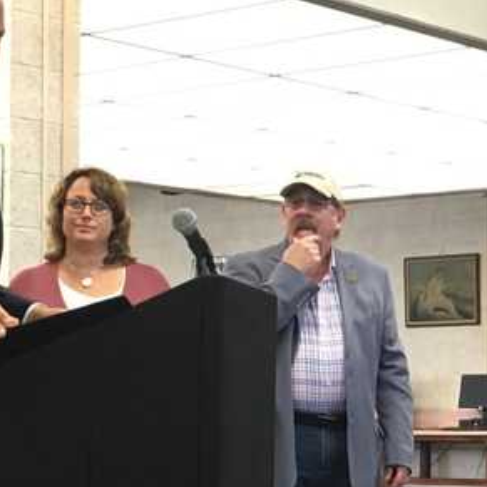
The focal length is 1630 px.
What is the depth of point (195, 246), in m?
2.562
